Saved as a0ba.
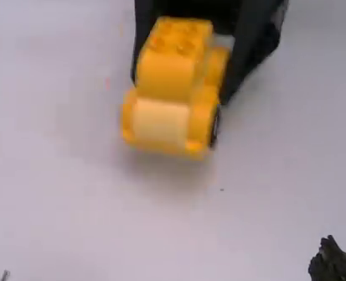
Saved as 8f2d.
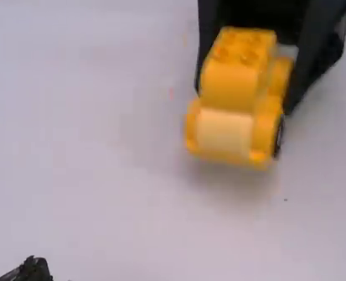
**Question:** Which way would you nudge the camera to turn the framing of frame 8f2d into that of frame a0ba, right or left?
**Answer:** right

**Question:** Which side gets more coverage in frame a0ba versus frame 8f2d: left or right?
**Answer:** right

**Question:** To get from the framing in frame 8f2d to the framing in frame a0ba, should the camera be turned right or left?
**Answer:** right

